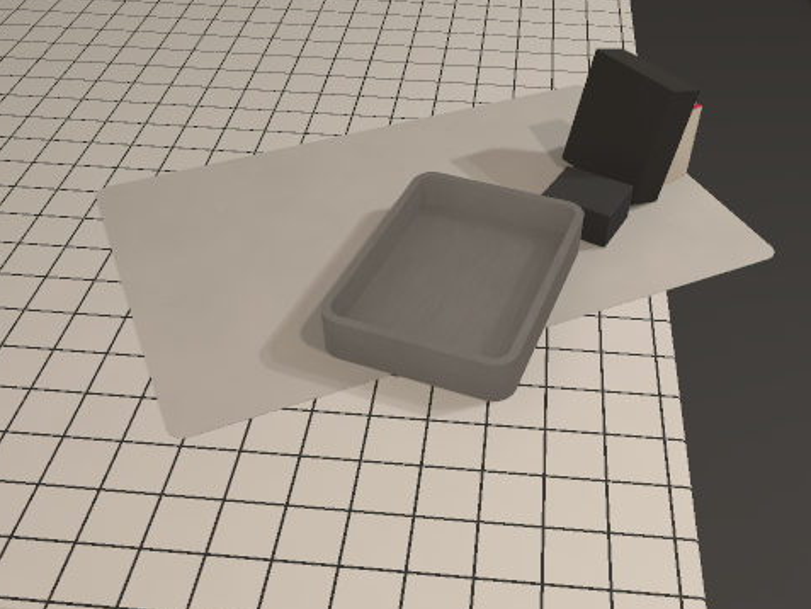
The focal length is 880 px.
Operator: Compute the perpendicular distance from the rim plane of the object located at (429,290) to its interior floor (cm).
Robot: 2.9
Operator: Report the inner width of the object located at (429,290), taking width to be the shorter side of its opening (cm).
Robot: 13.3
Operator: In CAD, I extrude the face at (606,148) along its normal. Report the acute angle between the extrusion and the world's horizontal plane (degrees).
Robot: 15
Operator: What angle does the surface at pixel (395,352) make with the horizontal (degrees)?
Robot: 90
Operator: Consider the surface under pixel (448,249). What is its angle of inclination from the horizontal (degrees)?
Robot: 0
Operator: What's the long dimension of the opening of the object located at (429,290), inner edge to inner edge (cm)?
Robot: 18.9
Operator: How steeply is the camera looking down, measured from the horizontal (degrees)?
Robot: 41
